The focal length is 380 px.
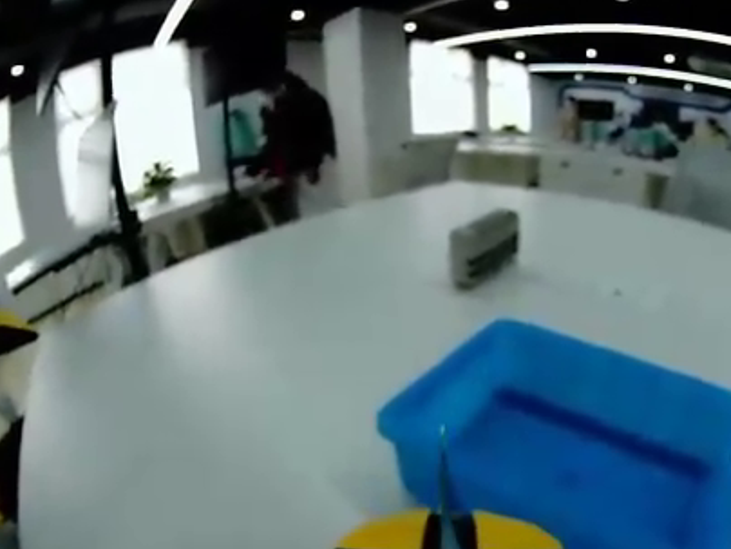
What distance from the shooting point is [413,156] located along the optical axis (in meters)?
1.861

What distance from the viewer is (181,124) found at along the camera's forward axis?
4041mm

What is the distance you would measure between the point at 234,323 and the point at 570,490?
1.209 ft

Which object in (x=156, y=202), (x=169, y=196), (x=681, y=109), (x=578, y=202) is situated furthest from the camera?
(x=681, y=109)

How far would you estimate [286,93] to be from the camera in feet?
7.990

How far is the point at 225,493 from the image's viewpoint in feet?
0.647

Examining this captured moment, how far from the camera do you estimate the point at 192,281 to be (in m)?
0.584

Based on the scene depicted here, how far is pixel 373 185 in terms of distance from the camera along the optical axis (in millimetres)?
4407

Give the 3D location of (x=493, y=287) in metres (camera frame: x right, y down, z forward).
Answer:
(0.141, 0.013, 0.410)

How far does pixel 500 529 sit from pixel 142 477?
25.1cm

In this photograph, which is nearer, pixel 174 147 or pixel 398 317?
pixel 398 317

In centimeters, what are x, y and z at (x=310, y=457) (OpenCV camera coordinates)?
(-3.8, 11.1, 21.9)

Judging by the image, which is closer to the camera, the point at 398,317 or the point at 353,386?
the point at 353,386

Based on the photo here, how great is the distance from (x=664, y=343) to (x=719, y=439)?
0.508 ft

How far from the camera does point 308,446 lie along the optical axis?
22.8 centimetres

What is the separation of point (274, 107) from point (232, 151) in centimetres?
83.1

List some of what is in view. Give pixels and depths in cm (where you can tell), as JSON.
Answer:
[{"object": "container", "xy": [587, 462], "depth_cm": 17.1}, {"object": "tweezers", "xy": [442, 488]}]

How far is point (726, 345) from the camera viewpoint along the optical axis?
23.6cm
